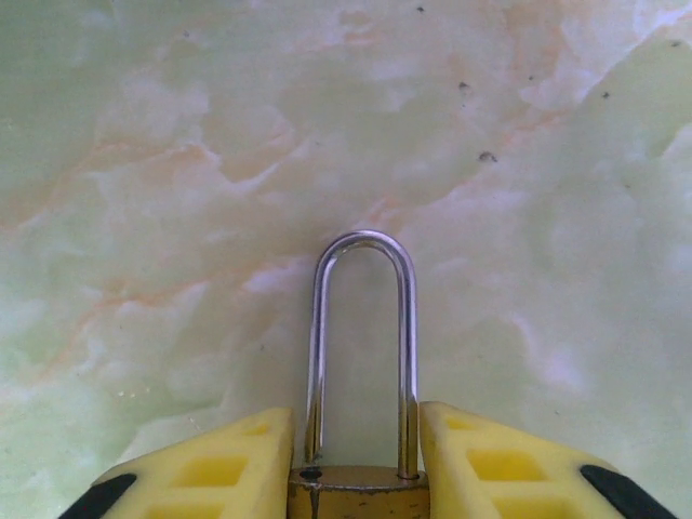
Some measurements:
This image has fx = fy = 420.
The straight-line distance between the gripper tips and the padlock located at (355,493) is 1.7 cm.
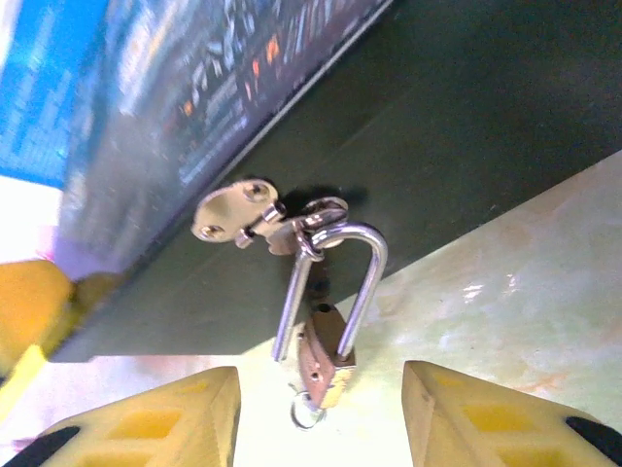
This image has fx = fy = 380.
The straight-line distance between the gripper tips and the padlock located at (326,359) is 3.6 cm.
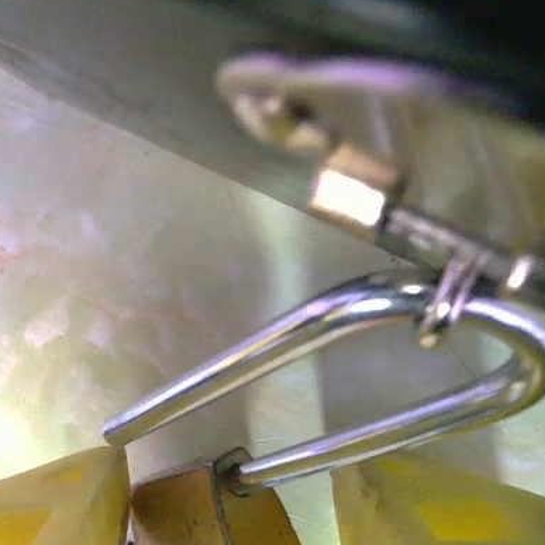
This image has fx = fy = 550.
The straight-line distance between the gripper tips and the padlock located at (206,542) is 1.3 cm.
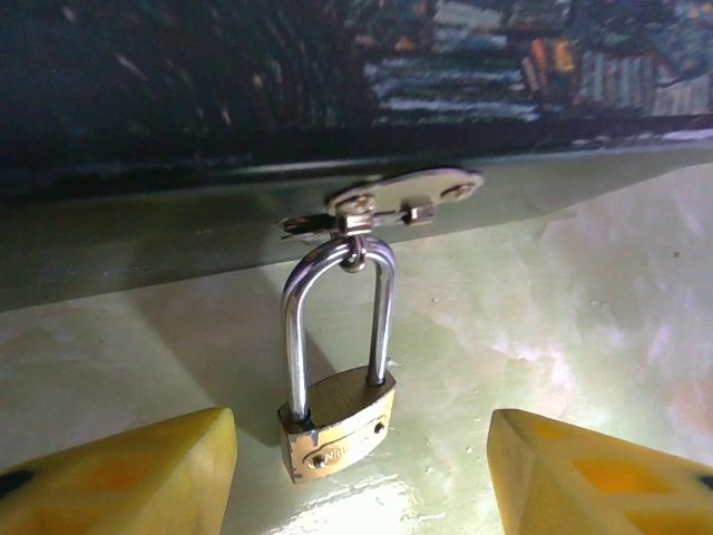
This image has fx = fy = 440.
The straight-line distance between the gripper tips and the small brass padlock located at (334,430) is 1.3 cm.
